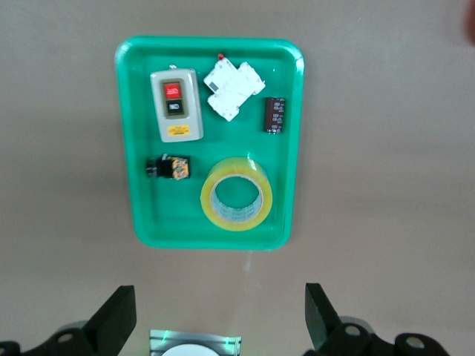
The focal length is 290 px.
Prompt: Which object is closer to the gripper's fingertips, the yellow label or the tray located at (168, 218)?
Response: the yellow label

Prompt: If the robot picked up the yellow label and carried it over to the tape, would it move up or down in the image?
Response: down

